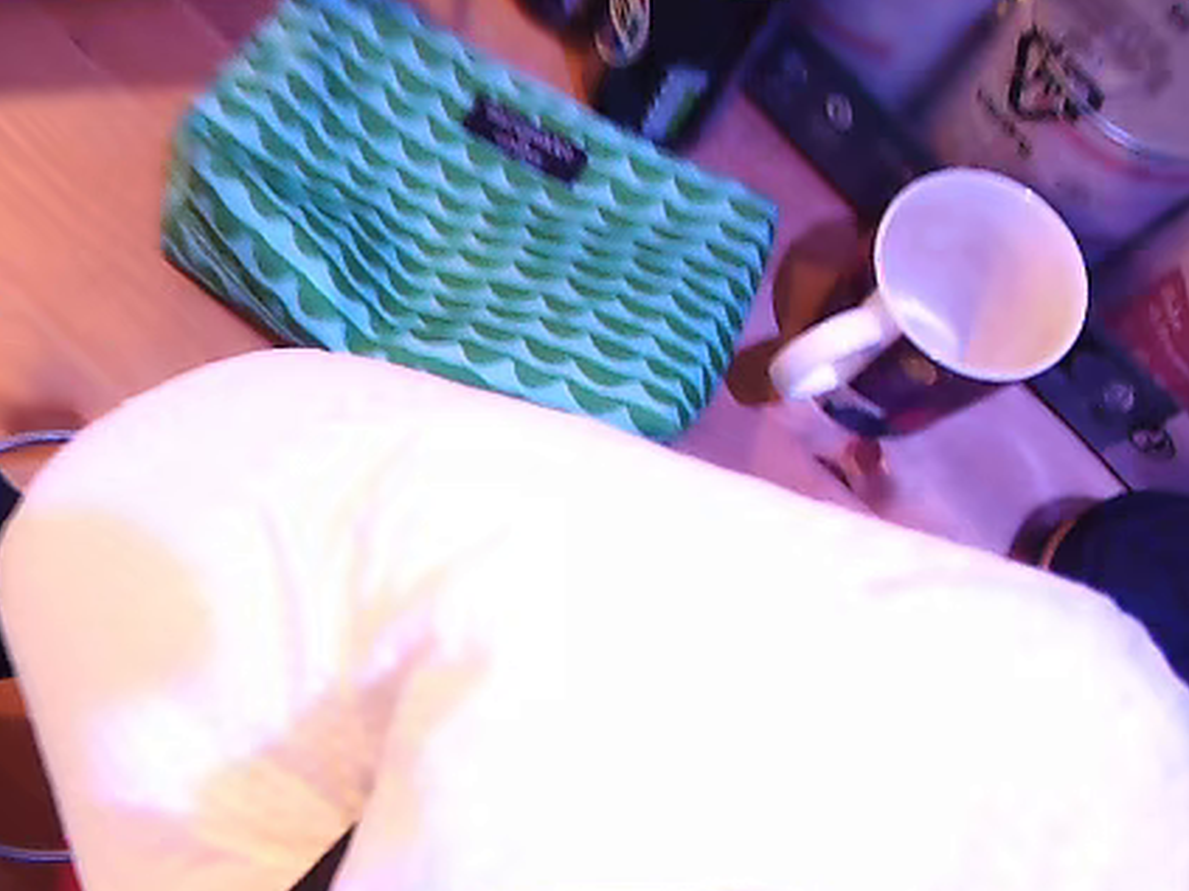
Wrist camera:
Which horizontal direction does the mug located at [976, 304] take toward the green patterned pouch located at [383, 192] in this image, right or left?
left
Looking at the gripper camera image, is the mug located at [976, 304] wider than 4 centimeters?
yes
